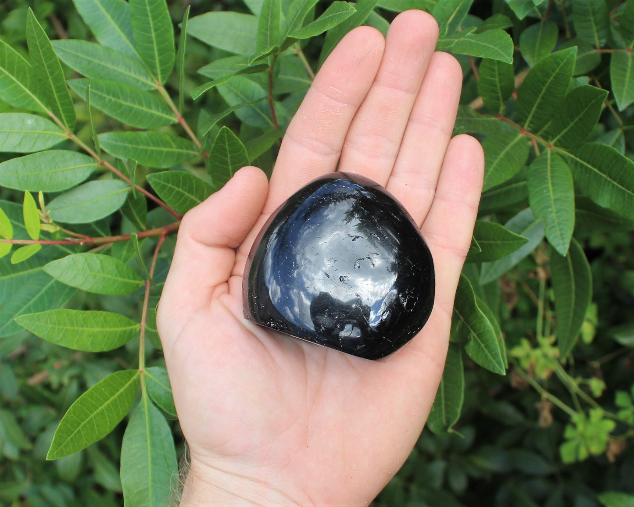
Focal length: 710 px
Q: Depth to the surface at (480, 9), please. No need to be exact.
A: 34 centimeters
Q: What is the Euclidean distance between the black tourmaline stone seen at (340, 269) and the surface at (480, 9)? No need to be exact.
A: 17 centimeters
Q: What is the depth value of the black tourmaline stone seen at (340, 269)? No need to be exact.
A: 24 centimeters
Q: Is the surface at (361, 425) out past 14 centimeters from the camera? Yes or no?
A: Yes
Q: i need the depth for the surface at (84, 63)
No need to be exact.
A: 28 centimeters
